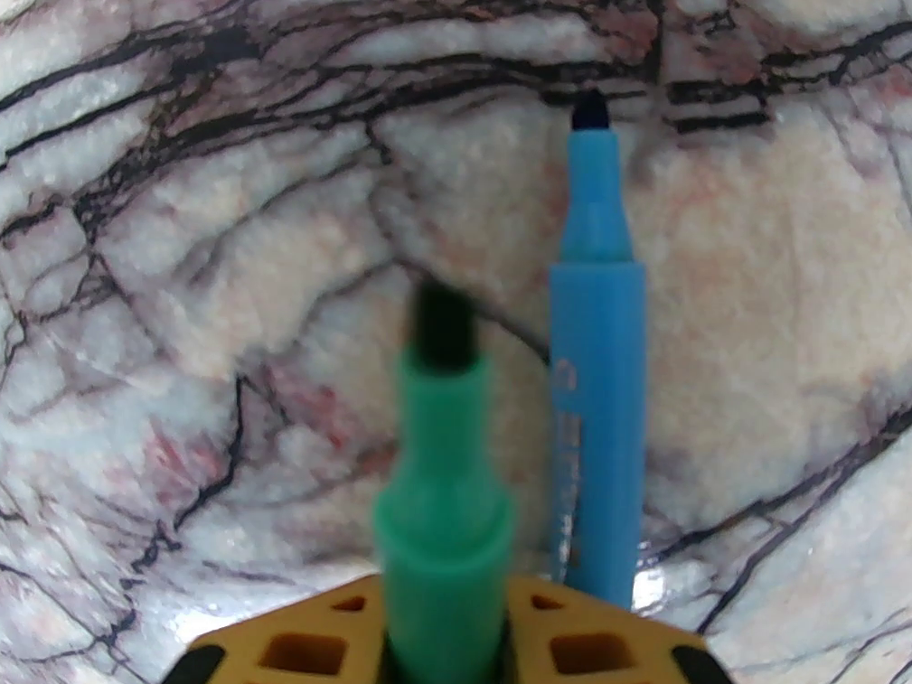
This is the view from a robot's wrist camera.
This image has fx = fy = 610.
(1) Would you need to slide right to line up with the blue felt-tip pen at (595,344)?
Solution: yes
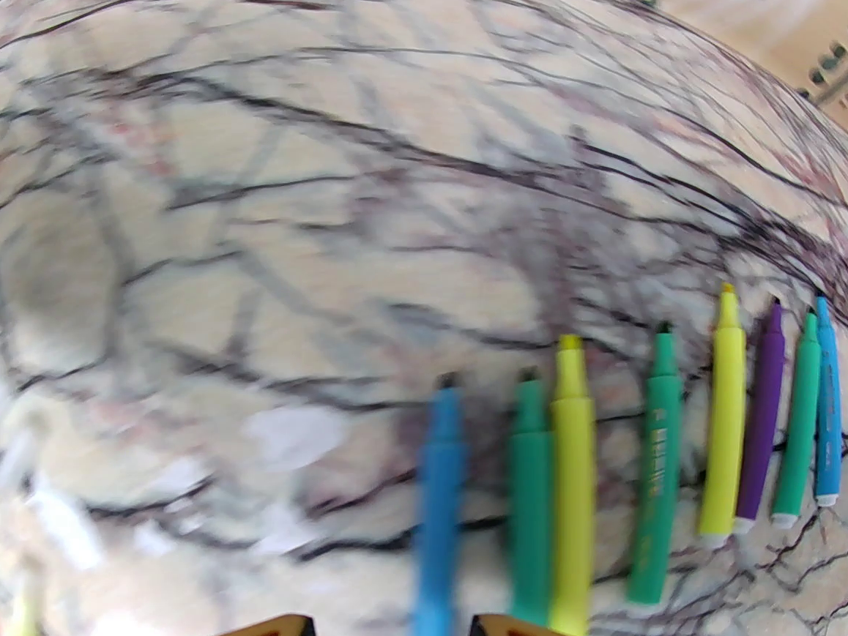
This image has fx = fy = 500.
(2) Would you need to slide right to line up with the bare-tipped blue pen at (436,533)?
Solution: yes
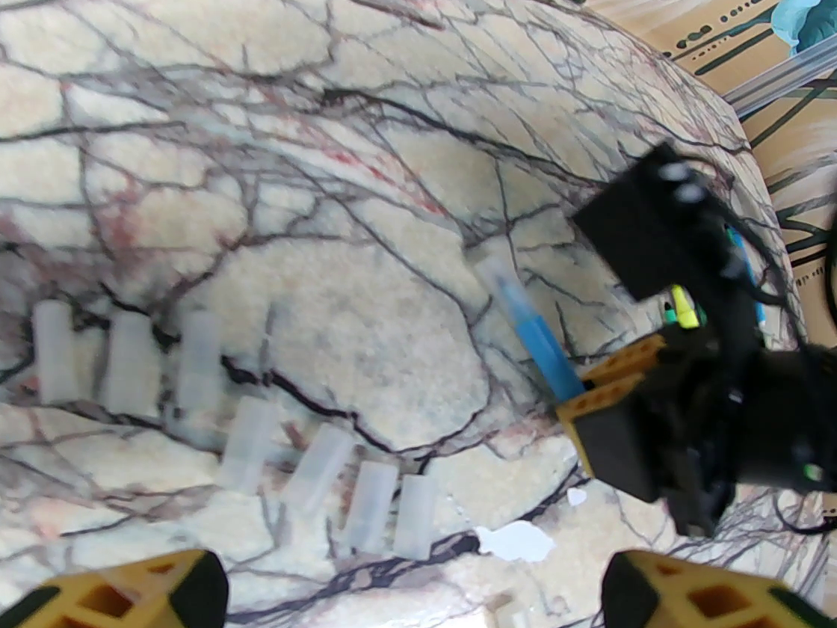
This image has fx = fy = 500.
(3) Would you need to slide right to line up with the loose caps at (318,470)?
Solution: no
